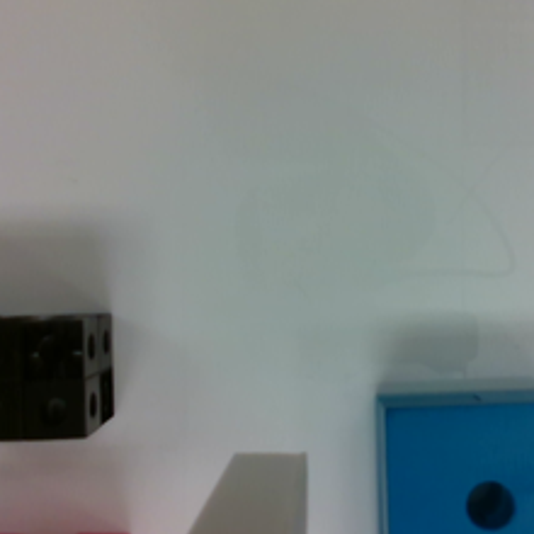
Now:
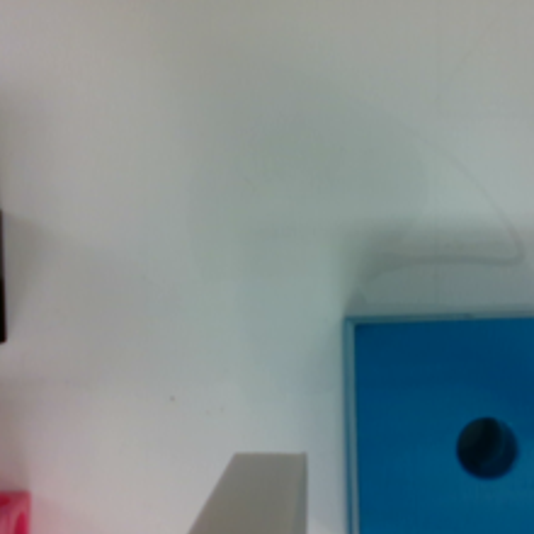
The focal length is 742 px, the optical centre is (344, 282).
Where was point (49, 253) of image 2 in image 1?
[147, 347]
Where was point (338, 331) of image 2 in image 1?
[372, 406]
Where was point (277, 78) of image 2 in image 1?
[323, 208]
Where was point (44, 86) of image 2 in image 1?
[145, 218]
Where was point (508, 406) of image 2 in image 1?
[507, 472]
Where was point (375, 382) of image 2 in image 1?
[401, 453]
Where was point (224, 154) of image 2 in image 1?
[282, 267]
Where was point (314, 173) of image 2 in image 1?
[352, 281]
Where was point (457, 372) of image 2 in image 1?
[466, 445]
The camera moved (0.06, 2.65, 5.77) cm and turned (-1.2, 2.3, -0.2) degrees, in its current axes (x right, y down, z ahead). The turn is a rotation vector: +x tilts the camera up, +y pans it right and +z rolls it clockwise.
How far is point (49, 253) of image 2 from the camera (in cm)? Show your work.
Match in image 1: (147, 347)
Lens distortion: small
With the camera's turn undone = (147, 347) rotated by (1.2, -2.3, 0.2) degrees = (115, 331)
Shift in y = 331 - 253 = 78 px
Pixels from centre = 331 - 282 = 49 px
Depth = (focal length · move down - pixels from centre · move ahead) / shift = (742 · 2.65 - 49 · 5.77) / 78 = (1966.3 - 282.73) / 78 = 1683.57 / 78 = 21.6 cm
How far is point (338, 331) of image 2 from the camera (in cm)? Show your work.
Match in image 1: (372, 406)
Lens distortion: small
With the camera's turn undone = (372, 406) rotated by (1.2, -2.3, 0.2) degrees = (342, 390)
Shift in y = 390 - 331 = 59 px
Pixels from centre = 390 - 282 = 108 px
Depth = (focal length · move down - pixels from centre · move ahead) / shift = (742 · 2.65 - 108 · 5.77) / 59 = (1966.3 - 623.16) / 59 = 1343.14 / 59 = 22.8 cm
